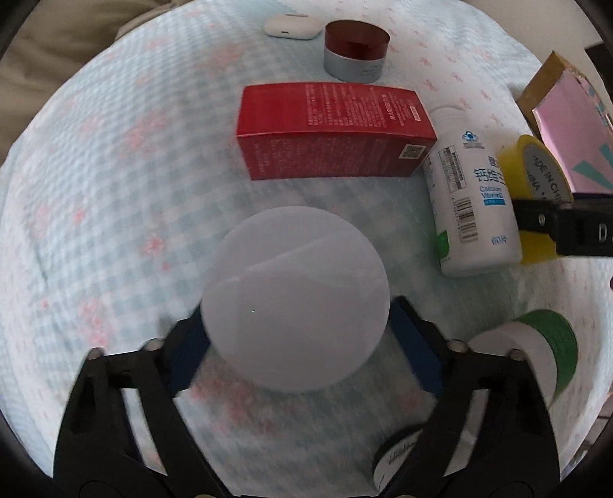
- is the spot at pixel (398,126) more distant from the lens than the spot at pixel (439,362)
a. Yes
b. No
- a
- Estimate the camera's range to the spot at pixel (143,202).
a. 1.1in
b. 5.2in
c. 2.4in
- b
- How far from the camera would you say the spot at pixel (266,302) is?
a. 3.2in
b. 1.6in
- a
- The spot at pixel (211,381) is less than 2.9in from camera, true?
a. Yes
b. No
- b
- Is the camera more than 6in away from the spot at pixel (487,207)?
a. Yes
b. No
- b
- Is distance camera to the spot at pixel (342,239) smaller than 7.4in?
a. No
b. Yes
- b
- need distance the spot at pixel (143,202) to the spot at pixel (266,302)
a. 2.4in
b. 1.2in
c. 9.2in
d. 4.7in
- d
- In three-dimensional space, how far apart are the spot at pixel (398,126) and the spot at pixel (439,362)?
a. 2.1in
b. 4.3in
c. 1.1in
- b
